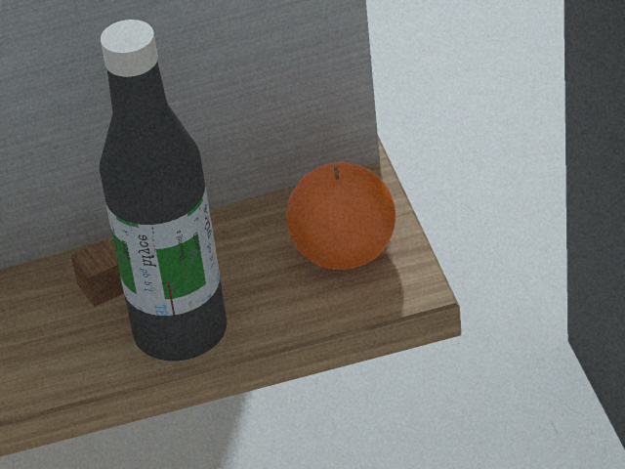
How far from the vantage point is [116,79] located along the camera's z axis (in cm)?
123.9

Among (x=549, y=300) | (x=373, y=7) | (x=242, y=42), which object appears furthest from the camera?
(x=373, y=7)

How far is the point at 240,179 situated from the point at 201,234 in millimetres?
151

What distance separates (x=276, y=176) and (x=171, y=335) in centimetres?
16.6

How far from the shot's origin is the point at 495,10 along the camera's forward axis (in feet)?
9.295

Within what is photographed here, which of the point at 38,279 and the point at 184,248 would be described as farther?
the point at 38,279

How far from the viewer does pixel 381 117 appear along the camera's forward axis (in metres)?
2.696

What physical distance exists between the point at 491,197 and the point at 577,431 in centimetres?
37.6

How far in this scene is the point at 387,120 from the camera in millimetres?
2691

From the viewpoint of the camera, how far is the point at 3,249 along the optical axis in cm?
143.4

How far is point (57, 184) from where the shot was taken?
1413 mm

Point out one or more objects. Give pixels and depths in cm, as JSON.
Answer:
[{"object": "block", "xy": [98, 273], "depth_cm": 139.5}]

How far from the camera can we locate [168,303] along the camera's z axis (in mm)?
1334

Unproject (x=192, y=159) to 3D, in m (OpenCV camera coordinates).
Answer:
(-0.070, -0.043, 1.285)

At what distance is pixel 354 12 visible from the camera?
4.596 feet

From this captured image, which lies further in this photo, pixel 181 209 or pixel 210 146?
pixel 210 146

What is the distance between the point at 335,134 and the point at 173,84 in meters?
0.127

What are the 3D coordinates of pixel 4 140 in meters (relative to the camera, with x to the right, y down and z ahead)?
(-0.192, -0.059, 1.378)
